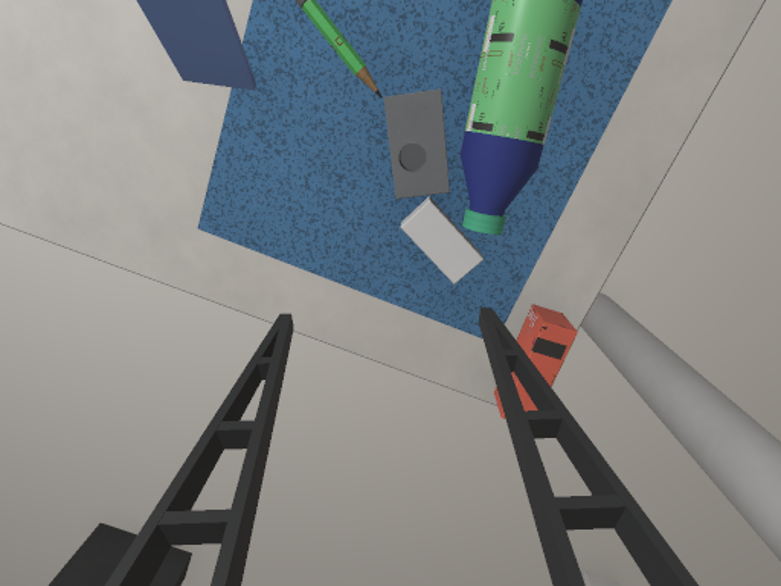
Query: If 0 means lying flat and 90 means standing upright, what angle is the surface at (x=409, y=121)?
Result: 0°
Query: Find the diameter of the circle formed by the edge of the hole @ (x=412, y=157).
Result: 2 centimeters
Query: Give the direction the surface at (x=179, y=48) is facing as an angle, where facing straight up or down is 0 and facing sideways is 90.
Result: 55°
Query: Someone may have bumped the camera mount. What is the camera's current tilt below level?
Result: 71°
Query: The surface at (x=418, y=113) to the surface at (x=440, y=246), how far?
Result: 10 centimeters
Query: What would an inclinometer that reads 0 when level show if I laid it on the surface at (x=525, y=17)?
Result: 18°
